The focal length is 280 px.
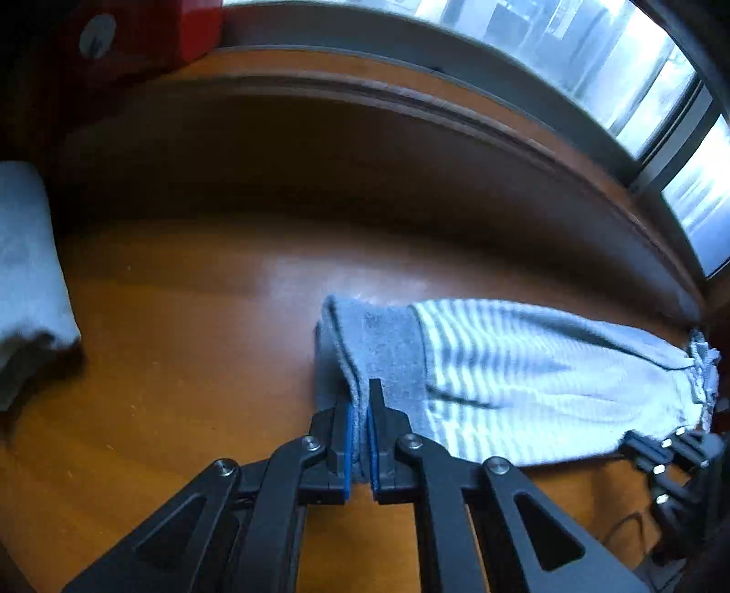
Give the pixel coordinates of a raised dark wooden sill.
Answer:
(410, 136)

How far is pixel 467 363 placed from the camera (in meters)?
0.192

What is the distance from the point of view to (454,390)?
7.20 inches

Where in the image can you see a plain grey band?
(388, 346)

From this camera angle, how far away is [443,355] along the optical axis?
7.34 inches

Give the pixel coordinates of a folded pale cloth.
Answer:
[27,283]

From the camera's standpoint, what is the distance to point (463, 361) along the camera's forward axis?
0.191 metres
